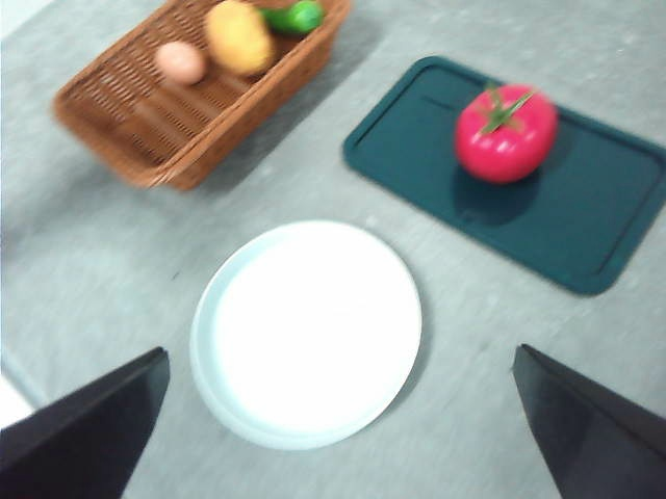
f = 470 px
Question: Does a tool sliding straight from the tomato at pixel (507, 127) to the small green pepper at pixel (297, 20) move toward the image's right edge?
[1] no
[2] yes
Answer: 1

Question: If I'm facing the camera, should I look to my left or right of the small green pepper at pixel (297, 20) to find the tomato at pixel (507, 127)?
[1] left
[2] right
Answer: 1

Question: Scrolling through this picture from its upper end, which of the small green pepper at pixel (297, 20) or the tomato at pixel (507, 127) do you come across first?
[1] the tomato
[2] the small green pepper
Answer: 2

